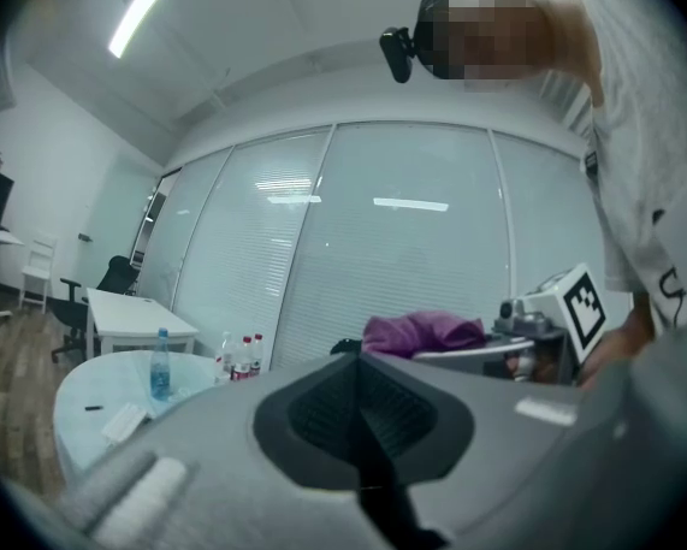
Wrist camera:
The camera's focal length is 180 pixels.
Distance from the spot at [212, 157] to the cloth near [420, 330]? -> ~98.5 inches.
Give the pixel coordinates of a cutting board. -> No cutting board in this image.
